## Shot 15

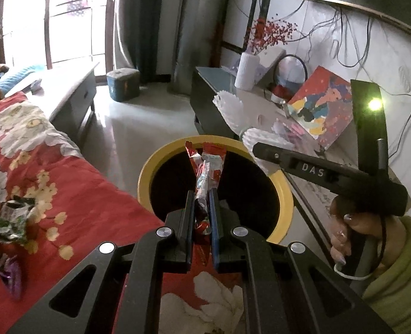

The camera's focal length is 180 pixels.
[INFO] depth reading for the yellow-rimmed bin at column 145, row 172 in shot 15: 29.7 centimeters.
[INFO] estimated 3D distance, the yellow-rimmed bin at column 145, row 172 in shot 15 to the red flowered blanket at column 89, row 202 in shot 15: 13.2 centimeters.
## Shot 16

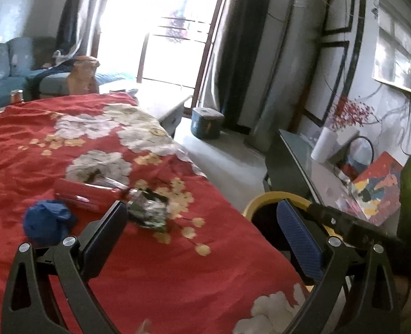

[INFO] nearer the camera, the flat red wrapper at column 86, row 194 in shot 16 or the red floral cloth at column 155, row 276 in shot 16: The red floral cloth.
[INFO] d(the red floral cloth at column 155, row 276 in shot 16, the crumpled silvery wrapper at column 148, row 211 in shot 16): 7.9 centimeters.
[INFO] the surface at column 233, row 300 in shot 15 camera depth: 14.2 centimeters.
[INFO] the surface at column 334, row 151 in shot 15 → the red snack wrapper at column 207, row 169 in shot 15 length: 70.3 centimeters.
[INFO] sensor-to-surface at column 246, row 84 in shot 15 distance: 87.1 centimeters.
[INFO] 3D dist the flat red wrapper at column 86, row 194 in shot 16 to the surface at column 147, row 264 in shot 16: 10.8 centimeters.
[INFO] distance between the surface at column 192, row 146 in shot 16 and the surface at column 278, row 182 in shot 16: 86.4 centimeters.
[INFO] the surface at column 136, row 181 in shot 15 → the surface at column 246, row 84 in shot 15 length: 77.1 centimeters.
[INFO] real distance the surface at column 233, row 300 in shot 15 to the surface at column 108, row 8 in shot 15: 231.3 centimeters.
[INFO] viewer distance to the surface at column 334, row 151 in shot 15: 61.5 centimeters.
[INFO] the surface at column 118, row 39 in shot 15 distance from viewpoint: 130.1 centimeters.
